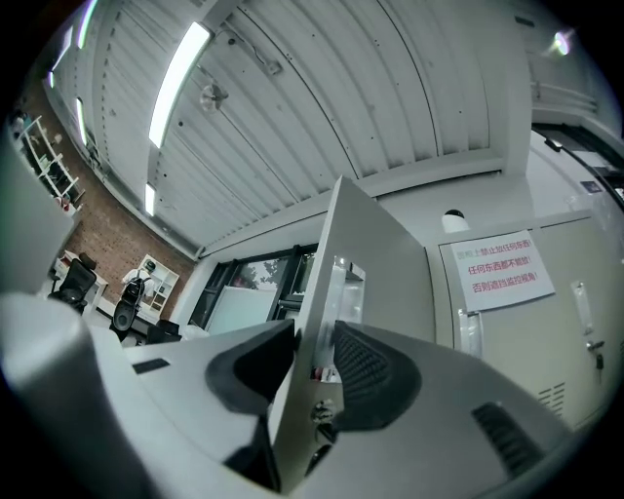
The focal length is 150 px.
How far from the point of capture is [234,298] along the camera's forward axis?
2106 mm

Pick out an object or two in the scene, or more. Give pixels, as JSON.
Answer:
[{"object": "paper notice", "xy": [497, 269]}]

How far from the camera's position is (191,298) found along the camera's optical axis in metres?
2.671

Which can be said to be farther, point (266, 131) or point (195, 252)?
point (195, 252)

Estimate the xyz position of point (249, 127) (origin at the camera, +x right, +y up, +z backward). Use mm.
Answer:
(-600, 1101, -1045)

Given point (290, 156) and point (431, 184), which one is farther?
point (290, 156)

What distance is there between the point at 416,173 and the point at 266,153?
4.402ft

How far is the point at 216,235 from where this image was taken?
2841mm

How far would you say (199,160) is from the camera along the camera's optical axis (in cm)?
137.6

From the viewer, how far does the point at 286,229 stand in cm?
172.7

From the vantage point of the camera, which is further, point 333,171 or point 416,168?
point 333,171

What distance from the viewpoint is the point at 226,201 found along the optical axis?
191.0 cm

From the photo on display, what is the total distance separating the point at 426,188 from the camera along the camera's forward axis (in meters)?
0.953

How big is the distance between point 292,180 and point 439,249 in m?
1.496

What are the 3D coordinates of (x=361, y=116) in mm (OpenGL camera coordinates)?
(339, 979, -847)

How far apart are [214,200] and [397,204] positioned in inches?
94.58

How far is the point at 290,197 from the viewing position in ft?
5.466

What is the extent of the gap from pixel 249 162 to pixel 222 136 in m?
0.387
